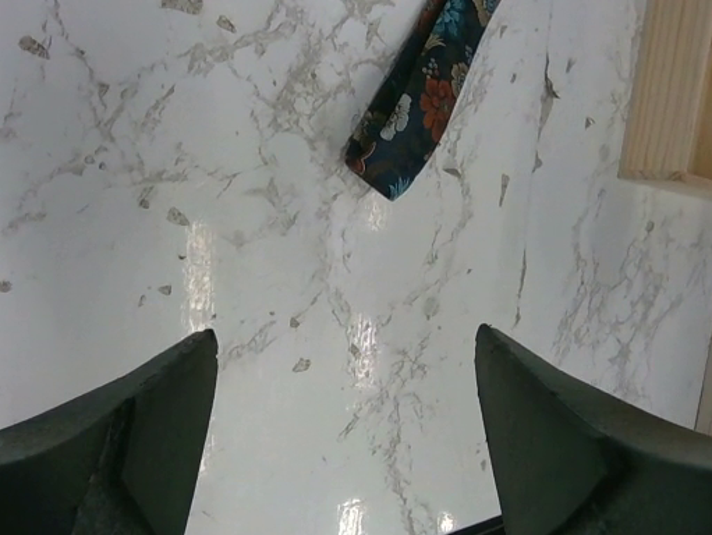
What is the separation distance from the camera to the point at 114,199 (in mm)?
233

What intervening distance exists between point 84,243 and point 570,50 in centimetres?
33.1

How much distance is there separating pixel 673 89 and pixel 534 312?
19.0cm

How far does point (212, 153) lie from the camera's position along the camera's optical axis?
0.253 meters

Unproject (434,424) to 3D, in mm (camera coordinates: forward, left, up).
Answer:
(361, -51, -104)

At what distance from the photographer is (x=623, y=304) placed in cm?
46.3

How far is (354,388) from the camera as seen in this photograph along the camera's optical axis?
0.320 m

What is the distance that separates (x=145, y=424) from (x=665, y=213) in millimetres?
495

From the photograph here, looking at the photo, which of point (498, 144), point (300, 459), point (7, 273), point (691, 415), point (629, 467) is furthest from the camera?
point (691, 415)

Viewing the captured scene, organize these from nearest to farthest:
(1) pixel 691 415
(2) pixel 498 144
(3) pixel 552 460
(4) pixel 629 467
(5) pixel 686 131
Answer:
(4) pixel 629 467 → (3) pixel 552 460 → (2) pixel 498 144 → (5) pixel 686 131 → (1) pixel 691 415

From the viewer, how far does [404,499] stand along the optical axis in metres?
0.359

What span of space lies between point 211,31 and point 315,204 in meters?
0.095

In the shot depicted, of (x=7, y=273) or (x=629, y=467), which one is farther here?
(x=7, y=273)

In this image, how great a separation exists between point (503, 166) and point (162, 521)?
1.015 feet

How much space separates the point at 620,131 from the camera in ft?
1.387

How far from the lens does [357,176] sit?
0.977 ft

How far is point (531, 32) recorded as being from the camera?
353 millimetres

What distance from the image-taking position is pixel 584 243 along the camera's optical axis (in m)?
0.420

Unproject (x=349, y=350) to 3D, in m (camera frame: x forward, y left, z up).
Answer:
(0.313, 0.004, -0.048)

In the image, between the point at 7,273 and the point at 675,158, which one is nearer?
the point at 7,273

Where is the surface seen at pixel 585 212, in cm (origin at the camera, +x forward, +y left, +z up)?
(41.4, -17.4, 4.2)

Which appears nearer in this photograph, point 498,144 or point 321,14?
point 321,14

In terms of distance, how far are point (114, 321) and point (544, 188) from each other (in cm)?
28.9
